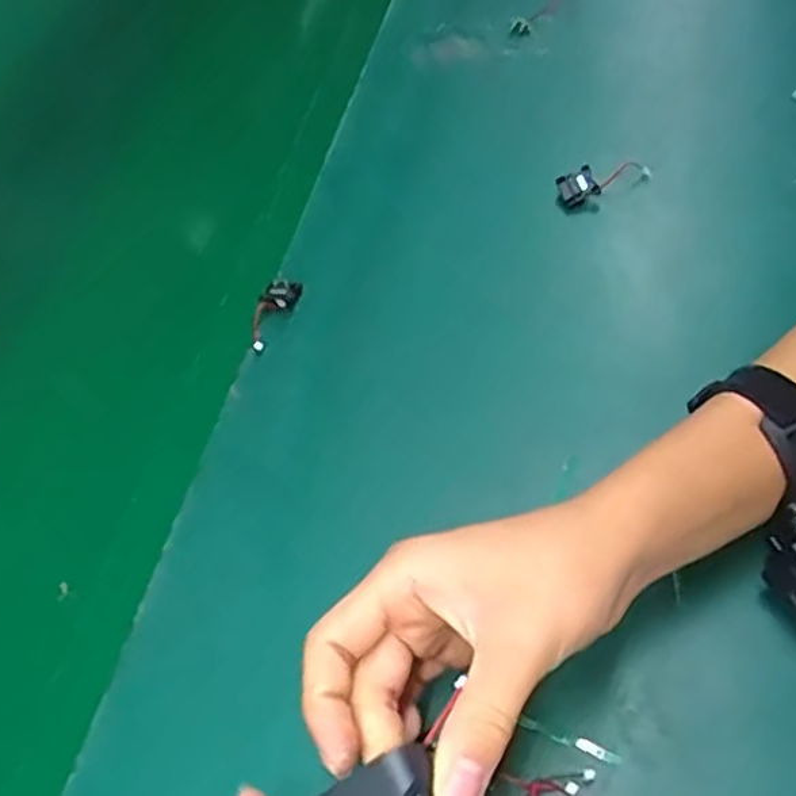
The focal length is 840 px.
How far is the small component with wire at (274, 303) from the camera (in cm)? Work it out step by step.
Endpoints: (298, 282), (251, 349)
Real size ≈ 5.2 cm
Size in the image = √((298 - 251)² + (349 - 282)²) = 82 px
Distance = focal length · real size / size in the image = 840 · 5.2 / 82 = 53.3 cm
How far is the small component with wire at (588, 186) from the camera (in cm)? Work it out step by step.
Endpoints: (558, 205), (647, 166)
Real size ≈ 6.5 cm
Size in the image = √((647 - 558)² + (205 - 166)²) = 97 px
Distance = focal length · real size / size in the image = 840 · 6.5 / 97 = 56.3 cm
